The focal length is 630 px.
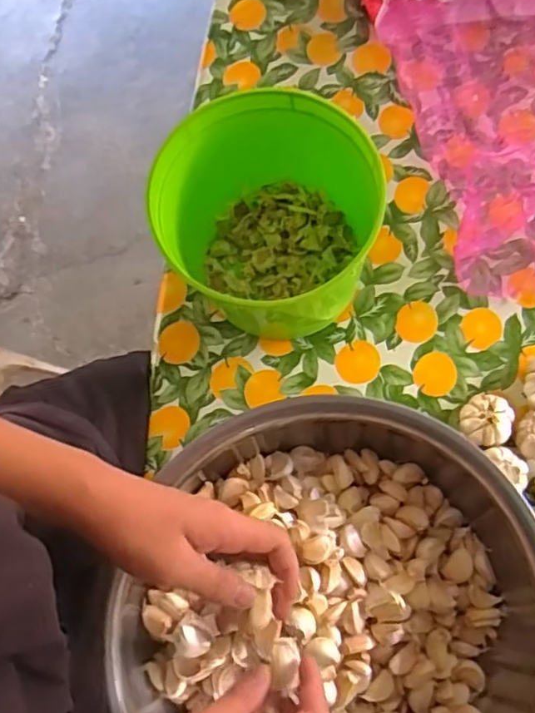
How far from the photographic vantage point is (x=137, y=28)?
5.568 feet

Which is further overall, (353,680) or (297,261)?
(297,261)

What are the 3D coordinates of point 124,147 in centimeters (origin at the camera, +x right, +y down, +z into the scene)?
(-34.8, -51.8, 162.8)

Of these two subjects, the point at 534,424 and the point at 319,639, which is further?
the point at 534,424

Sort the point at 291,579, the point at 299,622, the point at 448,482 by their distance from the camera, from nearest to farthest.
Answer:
1. the point at 291,579
2. the point at 299,622
3. the point at 448,482

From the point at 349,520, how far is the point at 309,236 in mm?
309

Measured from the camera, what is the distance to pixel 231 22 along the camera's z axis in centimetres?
81.4

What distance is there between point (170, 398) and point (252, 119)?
0.979 ft

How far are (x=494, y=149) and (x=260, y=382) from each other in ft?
1.26

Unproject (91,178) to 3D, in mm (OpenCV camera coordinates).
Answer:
(-429, -441, 1633)

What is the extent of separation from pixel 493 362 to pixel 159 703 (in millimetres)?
462

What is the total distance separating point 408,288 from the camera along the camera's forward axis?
0.69 meters

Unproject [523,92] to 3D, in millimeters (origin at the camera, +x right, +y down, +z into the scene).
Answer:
(312, -319, 741)

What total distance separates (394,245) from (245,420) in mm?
289

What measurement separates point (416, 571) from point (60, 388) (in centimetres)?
37.5

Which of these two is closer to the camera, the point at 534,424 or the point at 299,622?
the point at 299,622

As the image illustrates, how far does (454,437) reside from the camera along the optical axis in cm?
51.9

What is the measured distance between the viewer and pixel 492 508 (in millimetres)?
584

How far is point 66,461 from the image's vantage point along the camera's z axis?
0.41 m

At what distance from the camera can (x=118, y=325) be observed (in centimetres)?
146.6

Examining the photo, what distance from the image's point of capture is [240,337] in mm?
702

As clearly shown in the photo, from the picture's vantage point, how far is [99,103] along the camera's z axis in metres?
1.66

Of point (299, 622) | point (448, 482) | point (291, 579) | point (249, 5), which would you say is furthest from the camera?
point (249, 5)
